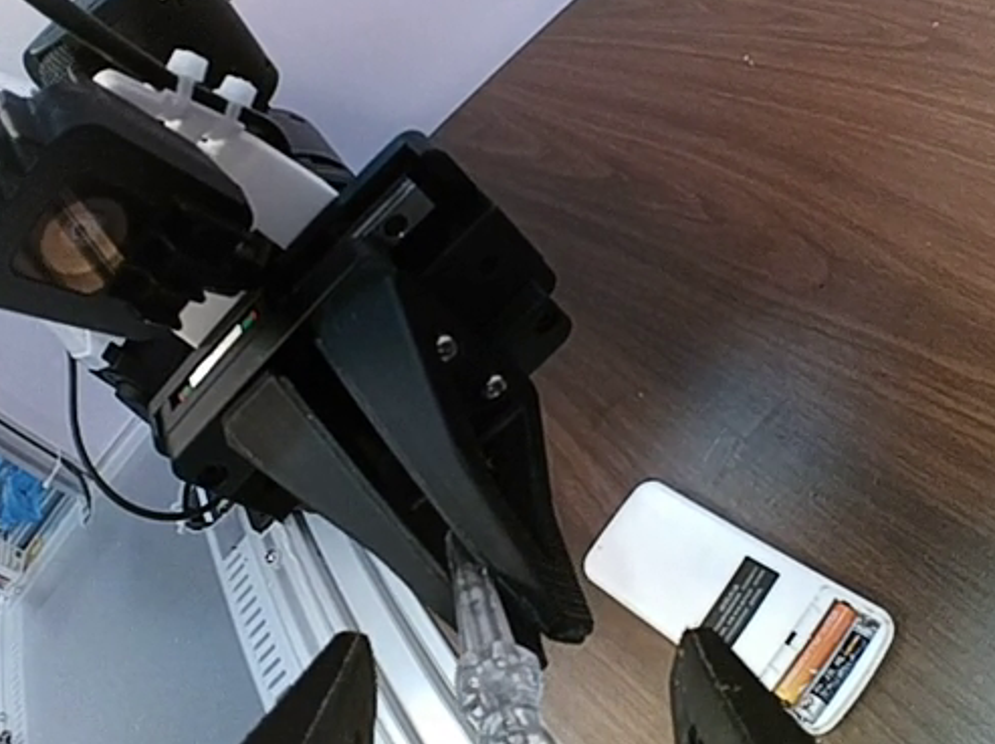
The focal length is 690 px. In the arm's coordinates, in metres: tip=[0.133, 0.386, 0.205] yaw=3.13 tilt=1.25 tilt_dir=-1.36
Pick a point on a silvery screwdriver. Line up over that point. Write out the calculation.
Silvery screwdriver: pixel (499, 678)
Going straight down, the gripper lands at: (523, 666)
Offset right in the image ≈ 0.001 m
Offset up in the image ≈ -0.003 m
Image right, in the arm's axes = (cos(yaw), sin(yaw)) = (cos(3.13), sin(3.13)) = (-1.000, 0.012)
Image up, in the arm's axes = (-sin(yaw), cos(yaw)) = (-0.012, -1.000)
Move = offset right × image right + offset up × image up = 0.001 × (-1.000, 0.012) + (-0.003) × (-0.012, -1.000) = (-0.001, 0.003) m
Goal = tip + move = (0.133, 0.386) + (-0.001, 0.003) = (0.132, 0.389) m
Distance to move = √((-0.001)² + 0.003²) = 0.003 m
Lined up to begin with (within 0.02 m)? 0.003 < 0.02, so yes
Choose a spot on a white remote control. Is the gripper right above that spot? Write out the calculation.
White remote control: pixel (695, 573)
Going straight down, the gripper lands at: (523, 666)
Offset right in the image ≈ -0.027 m, after correcting for the viewing angle (in raw pixels, the point is right of the landing spot)
Offset up in the image ≈ 0.074 m
Image right, in the arm's axes = (cos(yaw), sin(yaw)) = (cos(3.13), sin(3.13)) = (-1.000, 0.012)
Image up, in the arm's axes = (-sin(yaw), cos(yaw)) = (-0.012, -1.000)
Move = offset right × image right + offset up × image up = -0.027 × (-1.000, 0.012) + 0.074 × (-0.012, -1.000) = (0.026, -0.074) m
Goal = tip + move = (0.133, 0.386) + (0.026, -0.074) = (0.159, 0.312) m
Distance to move = √(0.026² + (-0.074)²) = 0.078 m
Lined up (within 0.02 m)? 0.078 ≥ 0.02, so no
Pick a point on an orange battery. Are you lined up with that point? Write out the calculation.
Orange battery: pixel (818, 650)
Going straight down, the gripper lands at: (523, 666)
Offset right in the image ≈ 0.016 m
Offset up in the image ≈ 0.030 m
Image right, in the arm's axes = (cos(yaw), sin(yaw)) = (cos(3.13), sin(3.13)) = (-1.000, 0.012)
Image up, in the arm's axes = (-sin(yaw), cos(yaw)) = (-0.012, -1.000)
Move = offset right × image right + offset up × image up = 0.016 × (-1.000, 0.012) + 0.030 × (-0.012, -1.000) = (-0.016, -0.030) m
Goal = tip + move = (0.133, 0.386) + (-0.016, -0.030) = (0.117, 0.356) m
Distance to move = √((-0.016)² + (-0.030)²) = 0.034 m
Lined up (within 0.02 m)? 0.034 ≥ 0.02, so no
